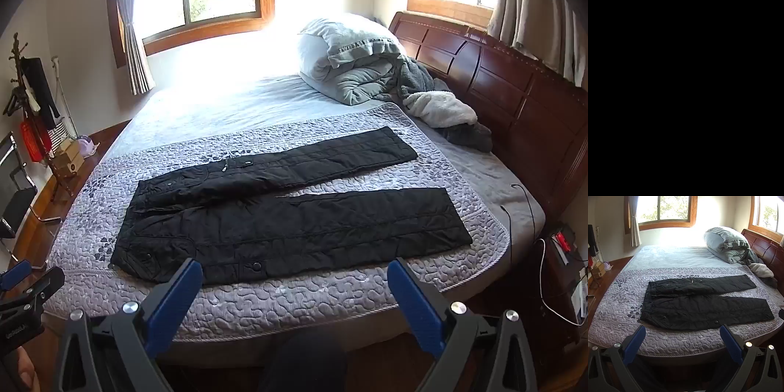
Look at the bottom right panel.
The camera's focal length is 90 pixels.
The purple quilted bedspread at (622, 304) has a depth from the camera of 48 centimetres.
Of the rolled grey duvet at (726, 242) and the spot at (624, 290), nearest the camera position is the spot at (624, 290).
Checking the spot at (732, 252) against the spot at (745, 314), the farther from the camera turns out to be the spot at (732, 252).
